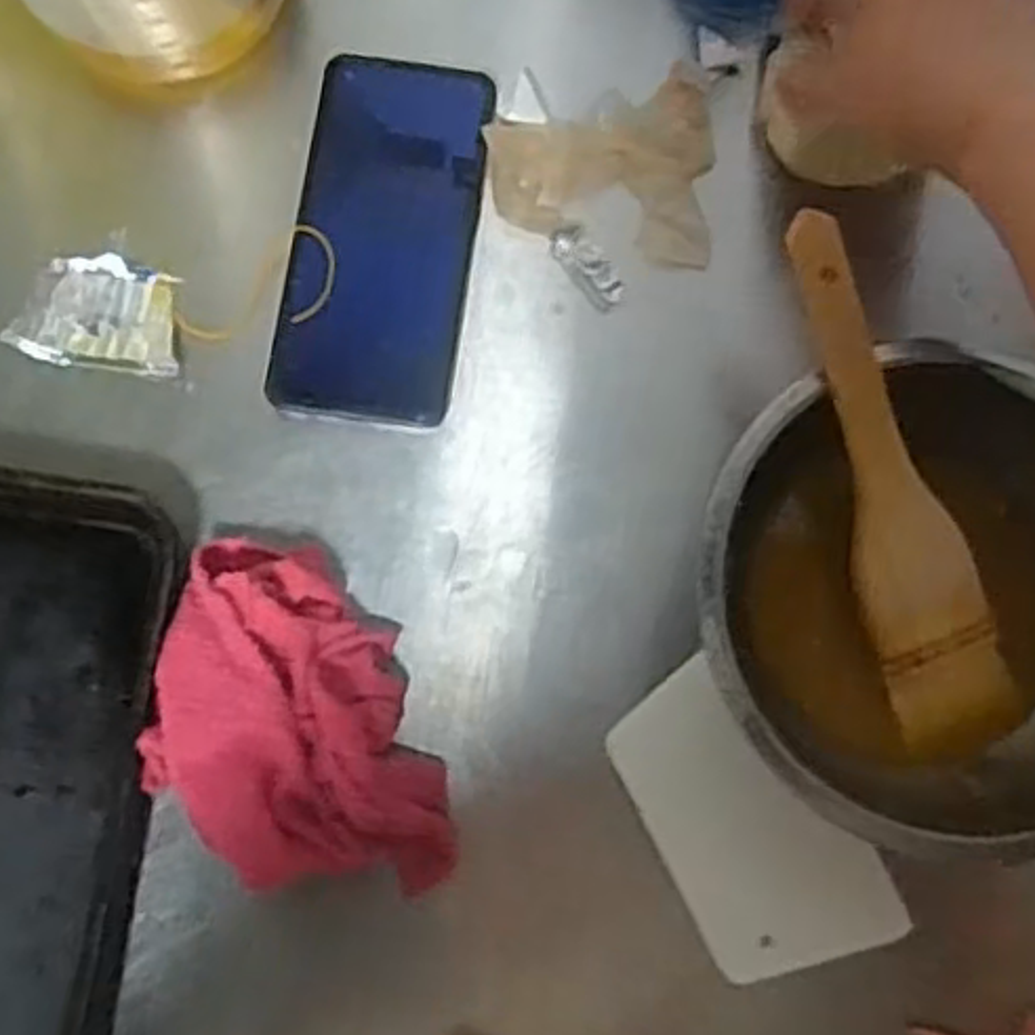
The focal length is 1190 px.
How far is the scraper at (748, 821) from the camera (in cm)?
47.2
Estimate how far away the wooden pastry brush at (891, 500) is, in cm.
45.2
